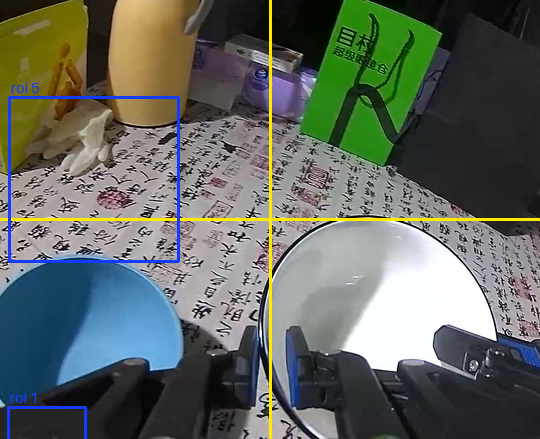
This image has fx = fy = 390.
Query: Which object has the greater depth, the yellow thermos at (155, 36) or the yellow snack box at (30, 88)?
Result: yellow thermos
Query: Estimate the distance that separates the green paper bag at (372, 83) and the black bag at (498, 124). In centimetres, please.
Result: 23.4
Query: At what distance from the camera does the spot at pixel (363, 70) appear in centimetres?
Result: 61.9
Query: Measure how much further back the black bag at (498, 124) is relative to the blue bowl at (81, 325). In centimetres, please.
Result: 26.6
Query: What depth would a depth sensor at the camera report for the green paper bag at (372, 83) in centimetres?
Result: 62.6
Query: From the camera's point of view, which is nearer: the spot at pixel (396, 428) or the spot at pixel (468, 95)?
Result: spot at pixel (396, 428)
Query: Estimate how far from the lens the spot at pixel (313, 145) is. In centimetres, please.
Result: 68.8
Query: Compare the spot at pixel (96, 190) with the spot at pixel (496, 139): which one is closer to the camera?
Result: spot at pixel (96, 190)
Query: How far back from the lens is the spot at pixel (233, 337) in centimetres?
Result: 35.0
